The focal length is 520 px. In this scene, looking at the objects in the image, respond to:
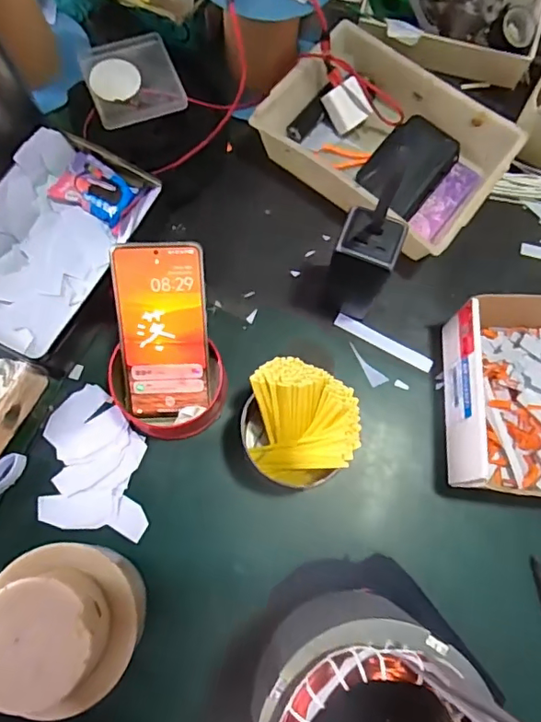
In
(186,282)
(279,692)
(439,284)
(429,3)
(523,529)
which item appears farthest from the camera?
(429,3)

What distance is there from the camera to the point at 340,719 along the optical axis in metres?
0.449

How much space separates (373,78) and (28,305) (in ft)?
1.496

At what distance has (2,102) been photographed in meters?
0.511

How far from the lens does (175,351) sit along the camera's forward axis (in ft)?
1.541

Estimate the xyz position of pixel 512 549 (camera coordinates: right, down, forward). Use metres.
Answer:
(0.230, 0.179, 0.492)

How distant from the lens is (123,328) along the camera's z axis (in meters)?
0.458

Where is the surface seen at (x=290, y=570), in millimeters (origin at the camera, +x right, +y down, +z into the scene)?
(19, 197, 486)

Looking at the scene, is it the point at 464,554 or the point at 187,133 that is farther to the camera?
the point at 187,133

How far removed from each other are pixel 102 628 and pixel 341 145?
54.3cm

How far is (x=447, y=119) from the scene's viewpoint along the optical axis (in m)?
0.572

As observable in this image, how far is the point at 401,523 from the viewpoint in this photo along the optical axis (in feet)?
1.633

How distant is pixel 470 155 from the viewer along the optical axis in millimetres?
579

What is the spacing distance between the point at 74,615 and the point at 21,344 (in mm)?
266

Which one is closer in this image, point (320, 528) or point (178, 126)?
point (320, 528)

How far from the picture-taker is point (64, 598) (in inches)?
13.23

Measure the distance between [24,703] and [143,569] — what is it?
164mm

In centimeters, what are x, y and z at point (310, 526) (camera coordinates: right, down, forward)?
(3.8, 15.9, 49.7)

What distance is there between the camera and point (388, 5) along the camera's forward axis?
2.062 ft

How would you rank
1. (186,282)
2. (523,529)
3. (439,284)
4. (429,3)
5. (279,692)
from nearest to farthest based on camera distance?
1. (279,692)
2. (186,282)
3. (523,529)
4. (439,284)
5. (429,3)

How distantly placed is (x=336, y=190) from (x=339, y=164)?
0.059 metres

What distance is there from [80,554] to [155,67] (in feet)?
1.685

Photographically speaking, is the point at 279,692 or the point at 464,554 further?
the point at 464,554
